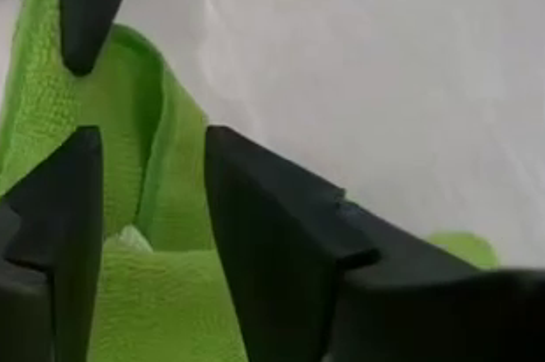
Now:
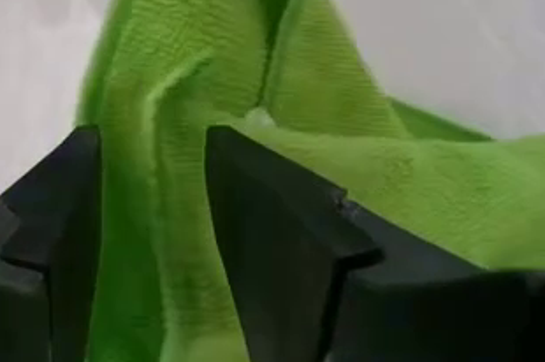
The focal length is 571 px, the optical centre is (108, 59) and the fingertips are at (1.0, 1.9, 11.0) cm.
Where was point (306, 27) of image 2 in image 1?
[179, 146]
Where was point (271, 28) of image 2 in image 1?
[145, 149]
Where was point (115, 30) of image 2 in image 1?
out of view
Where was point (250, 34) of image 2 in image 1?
[124, 155]
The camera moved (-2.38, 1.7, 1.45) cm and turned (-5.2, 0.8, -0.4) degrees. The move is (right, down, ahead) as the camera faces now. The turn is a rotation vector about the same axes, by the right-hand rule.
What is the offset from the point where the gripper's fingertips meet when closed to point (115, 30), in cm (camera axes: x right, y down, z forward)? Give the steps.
In image 1: out of view, so can't triangulate
Depth ~ 12.5 cm
Right of the camera = (x - centre x) * depth / focal length = (115 - 108) * 12.5 / 571 = 0.2 cm
Down from the camera = (y - centre y) * depth / focal length = (30 - 59) * 12.5 / 571 = -0.6 cm
From the fingertips = (right, down, depth) - fingertips = (0.2, -0.6, 12.5) - (1.0, 1.9, 11.0) = (-0.8, -2.5, 1.5) cm
Would closing now pinch that exact spot? no
